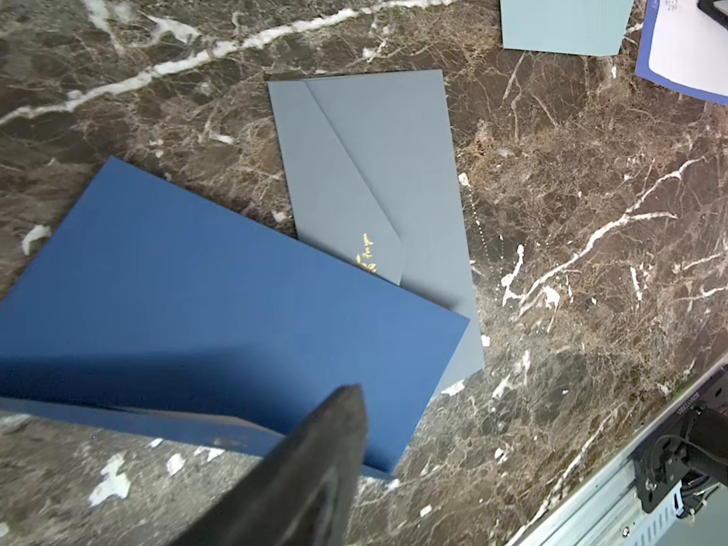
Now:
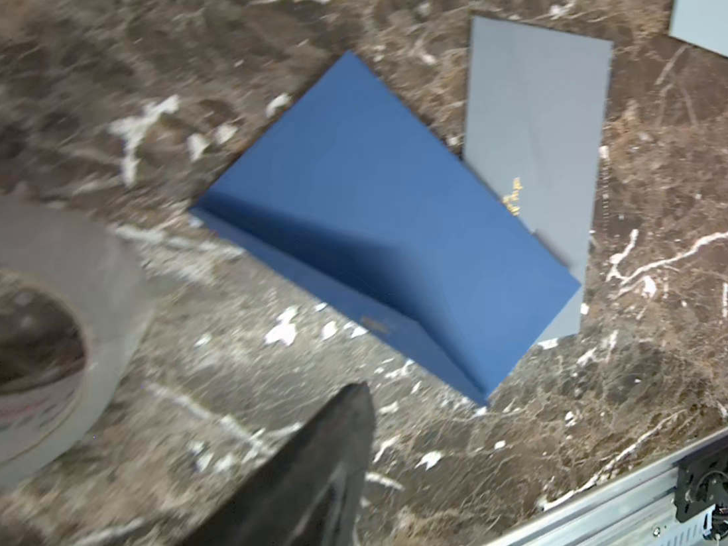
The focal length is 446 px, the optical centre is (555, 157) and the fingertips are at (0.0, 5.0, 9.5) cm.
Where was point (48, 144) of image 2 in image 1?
out of view
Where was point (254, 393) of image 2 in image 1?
out of view
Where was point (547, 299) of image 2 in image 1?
[437, 345]
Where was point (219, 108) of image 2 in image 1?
out of view
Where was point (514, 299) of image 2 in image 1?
[397, 358]
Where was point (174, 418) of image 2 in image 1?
out of view
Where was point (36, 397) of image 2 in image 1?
out of view
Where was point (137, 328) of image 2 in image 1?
out of view
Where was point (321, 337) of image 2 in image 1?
[166, 475]
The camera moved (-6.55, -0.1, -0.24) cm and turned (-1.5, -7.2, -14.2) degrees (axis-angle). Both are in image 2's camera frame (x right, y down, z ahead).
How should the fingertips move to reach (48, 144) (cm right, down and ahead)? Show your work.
Same point in image 1: out of view, so can't triangulate
Estimated depth: about 19.2 cm
Right of the camera: about -22.0 cm
Down from the camera: about -0.5 cm
Offset = (right, down, depth) - fingertips = (-22.0, -0.5, 19.2) - (0.0, 5.0, 9.5) = (-22.0, -5.5, 9.7) cm
Is that point where the fingertips would close? no
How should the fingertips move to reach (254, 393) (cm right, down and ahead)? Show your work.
Same point in image 1: out of view, so can't triangulate
Estimated depth: about 25.2 cm
Right of the camera: about -17.0 cm
Down from the camera: about 12.5 cm
Offset = (right, down, depth) - fingertips = (-17.0, 12.5, 25.2) - (0.0, 5.0, 9.5) = (-17.0, 7.5, 15.7) cm
Is that point where the fingertips would close? no
